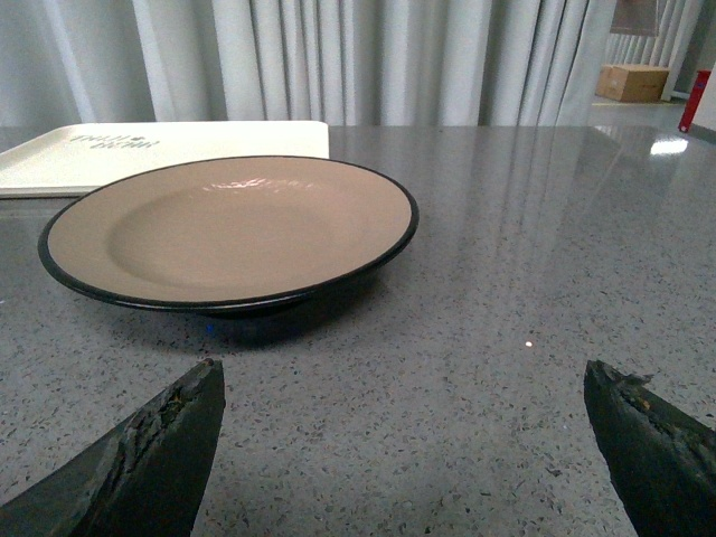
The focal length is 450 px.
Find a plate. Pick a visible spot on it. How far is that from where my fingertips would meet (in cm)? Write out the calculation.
Where the fingertips would meet: pixel (393, 373), depth: about 10.0 cm
Plate: pixel (242, 234), depth: about 32.4 cm
Ahead = object depth - fingertip depth = 32.4 - 10.0 = 22.4 cm
Right of the fingertips: about -9.2 cm
Down from the fingertips: about -5.1 cm
Straight-line distance = sqrt(ahead^2 + right^2 + down^2) = sqrt(22.4^2 + (-9.2)^2 + (-5.1)^2) = 24.7 cm
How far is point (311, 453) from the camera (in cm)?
18.2
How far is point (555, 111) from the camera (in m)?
0.69
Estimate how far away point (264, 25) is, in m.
0.62
